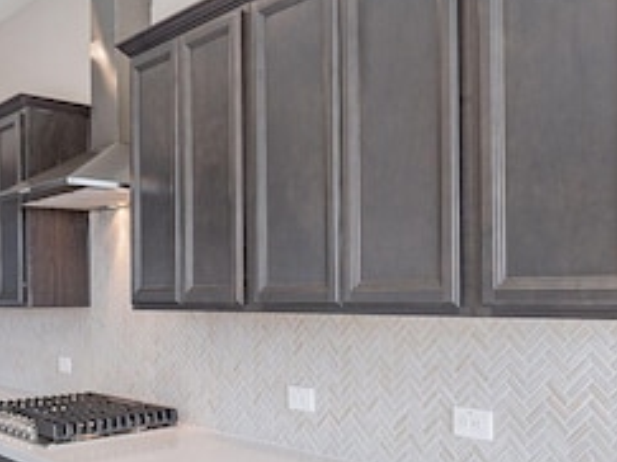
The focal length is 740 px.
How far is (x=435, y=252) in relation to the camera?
5.51 ft

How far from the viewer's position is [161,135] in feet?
8.50

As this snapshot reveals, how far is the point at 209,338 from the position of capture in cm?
292

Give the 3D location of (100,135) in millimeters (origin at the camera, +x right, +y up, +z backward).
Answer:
(-902, 401, -3335)

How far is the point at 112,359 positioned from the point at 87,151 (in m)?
0.99

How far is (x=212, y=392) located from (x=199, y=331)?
0.25 m

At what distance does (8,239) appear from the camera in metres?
3.70

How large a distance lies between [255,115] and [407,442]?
1057 millimetres

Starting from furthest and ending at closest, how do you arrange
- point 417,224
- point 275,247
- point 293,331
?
1. point 293,331
2. point 275,247
3. point 417,224

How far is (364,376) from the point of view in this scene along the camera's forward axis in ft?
7.48

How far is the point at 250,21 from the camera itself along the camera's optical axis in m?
2.24

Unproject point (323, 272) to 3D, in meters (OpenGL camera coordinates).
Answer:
(0.04, -0.12, -1.97)

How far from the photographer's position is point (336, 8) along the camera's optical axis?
6.40ft

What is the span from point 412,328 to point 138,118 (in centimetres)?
128

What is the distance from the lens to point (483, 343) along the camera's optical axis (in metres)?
1.95

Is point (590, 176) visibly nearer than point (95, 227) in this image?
Yes

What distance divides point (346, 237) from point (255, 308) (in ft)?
1.47

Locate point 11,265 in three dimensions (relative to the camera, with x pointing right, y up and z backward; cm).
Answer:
(-144, -18, -368)

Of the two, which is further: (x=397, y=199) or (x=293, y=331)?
(x=293, y=331)

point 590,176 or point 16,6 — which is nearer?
point 590,176

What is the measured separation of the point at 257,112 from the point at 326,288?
57 centimetres

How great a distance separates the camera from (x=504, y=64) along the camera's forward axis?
156 centimetres

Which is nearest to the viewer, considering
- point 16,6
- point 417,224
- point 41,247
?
point 417,224
